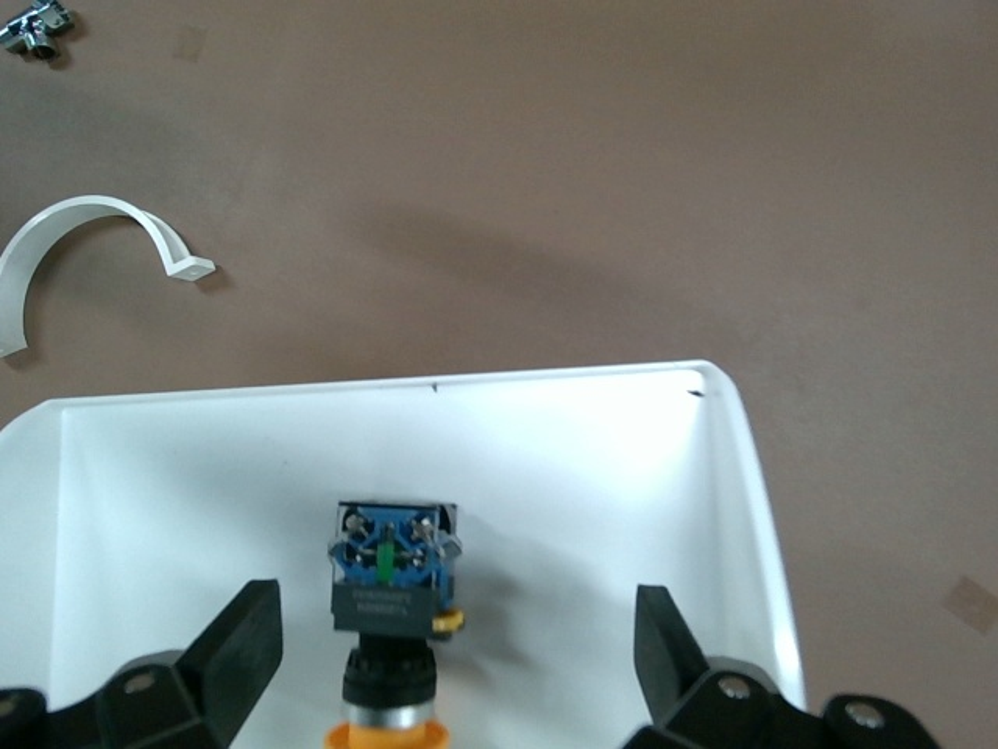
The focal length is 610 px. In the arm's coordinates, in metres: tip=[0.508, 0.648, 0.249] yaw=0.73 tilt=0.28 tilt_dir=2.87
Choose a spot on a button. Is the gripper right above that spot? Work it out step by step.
Button: pixel (389, 576)
Spot straight below the gripper: (492, 563)
Offset right in the image ≈ -0.028 m
Offset up in the image ≈ 0.001 m
Image right, in the arm's axes = (cos(yaw), sin(yaw)) = (cos(0.73), sin(0.73)) = (0.745, 0.667)
Image up, in the arm's axes = (-sin(yaw), cos(yaw)) = (-0.667, 0.745)
Move = offset right × image right + offset up × image up = -0.028 × (0.745, 0.667) + 0.001 × (-0.667, 0.745) = (-0.022, -0.018) m
Target = tip + move = (0.508, 0.648) + (-0.022, -0.018) = (0.486, 0.630) m
Distance to move = √((-0.022)² + (-0.018)²) = 0.028 m
Lined up (within 0.02 m)? 0.028 ≥ 0.02, so no
